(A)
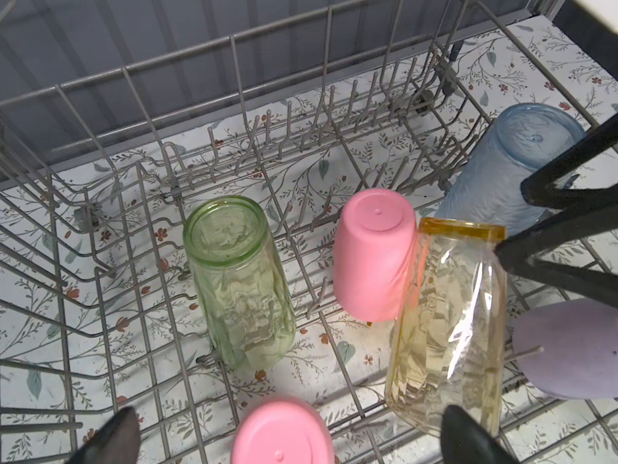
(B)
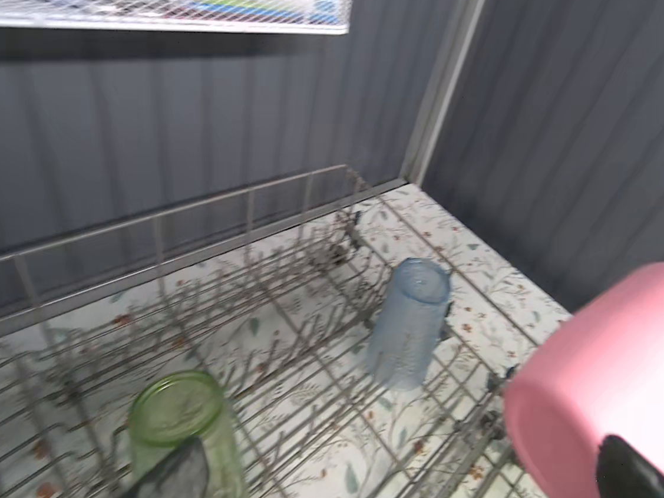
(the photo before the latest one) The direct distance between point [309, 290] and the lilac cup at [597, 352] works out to 251 mm.
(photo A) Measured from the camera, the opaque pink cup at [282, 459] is 210 mm away.
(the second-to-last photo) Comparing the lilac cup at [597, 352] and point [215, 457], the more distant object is point [215, 457].
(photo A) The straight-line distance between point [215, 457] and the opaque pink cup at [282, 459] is 159 mm.
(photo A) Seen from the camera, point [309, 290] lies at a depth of 404 mm.
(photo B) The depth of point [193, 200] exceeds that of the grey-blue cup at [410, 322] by 192 mm.
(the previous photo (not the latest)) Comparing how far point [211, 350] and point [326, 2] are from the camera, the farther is point [326, 2].
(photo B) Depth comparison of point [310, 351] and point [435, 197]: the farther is point [435, 197].
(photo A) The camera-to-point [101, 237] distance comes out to 425 mm.
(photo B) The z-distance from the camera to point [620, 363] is 139 mm.
